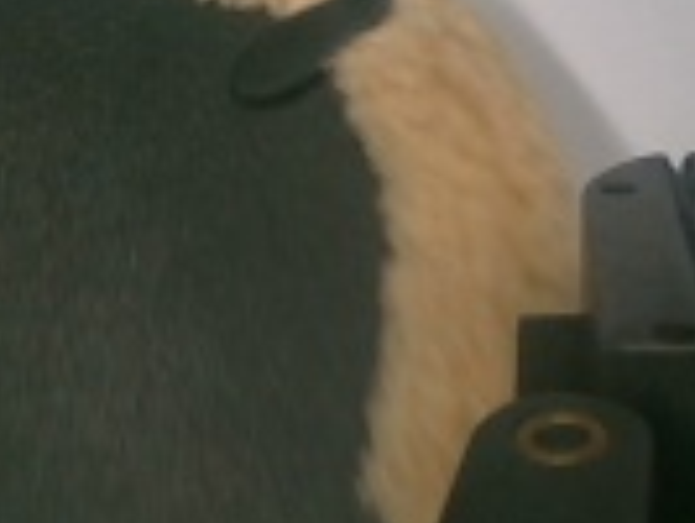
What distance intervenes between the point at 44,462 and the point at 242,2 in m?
0.058

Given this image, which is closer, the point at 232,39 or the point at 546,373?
the point at 546,373

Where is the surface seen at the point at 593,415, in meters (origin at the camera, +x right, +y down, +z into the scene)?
(0.016, 0.010, 0.074)

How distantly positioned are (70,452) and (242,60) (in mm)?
49

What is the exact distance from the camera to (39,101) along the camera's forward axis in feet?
0.483

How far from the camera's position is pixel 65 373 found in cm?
13.8

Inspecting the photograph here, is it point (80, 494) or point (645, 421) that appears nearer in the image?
point (645, 421)

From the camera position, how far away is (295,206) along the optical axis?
135mm

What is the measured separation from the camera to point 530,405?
77mm

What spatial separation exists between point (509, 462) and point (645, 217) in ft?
0.108

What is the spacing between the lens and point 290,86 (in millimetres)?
139

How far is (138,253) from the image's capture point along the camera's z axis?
0.139 metres

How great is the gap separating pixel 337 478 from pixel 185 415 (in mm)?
19

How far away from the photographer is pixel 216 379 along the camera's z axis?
13.3 centimetres

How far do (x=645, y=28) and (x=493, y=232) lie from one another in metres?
0.050

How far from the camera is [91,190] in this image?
0.467 feet

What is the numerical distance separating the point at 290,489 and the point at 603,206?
4.9cm

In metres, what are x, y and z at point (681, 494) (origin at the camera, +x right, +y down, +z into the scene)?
(0.023, 0.016, 0.078)

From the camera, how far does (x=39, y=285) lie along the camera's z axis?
0.463ft

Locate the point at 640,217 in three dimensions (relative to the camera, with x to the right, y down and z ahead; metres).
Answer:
(0.025, -0.004, 0.095)
